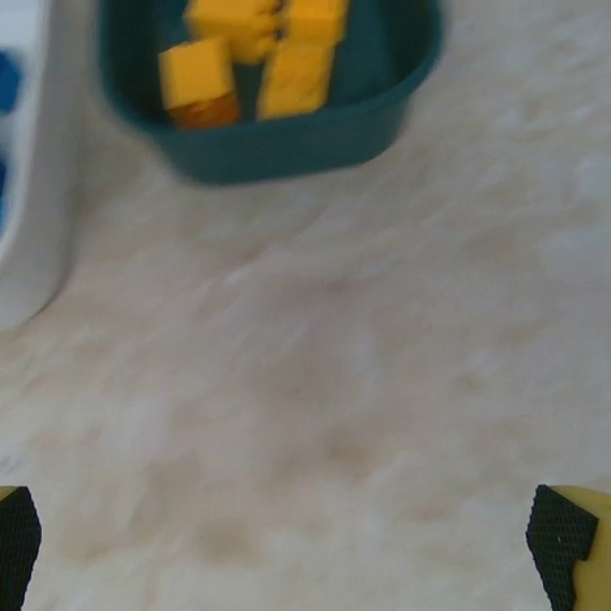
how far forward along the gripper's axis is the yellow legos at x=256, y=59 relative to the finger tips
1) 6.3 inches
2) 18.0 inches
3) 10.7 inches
3)
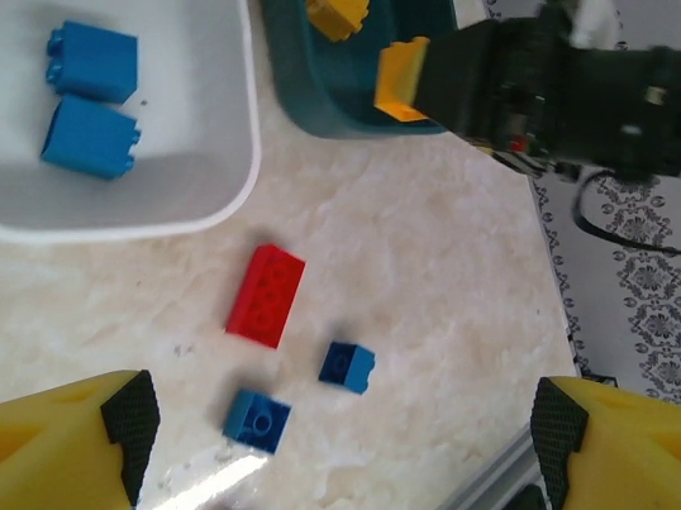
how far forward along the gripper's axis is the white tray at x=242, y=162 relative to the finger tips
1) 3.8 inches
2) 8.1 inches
2)
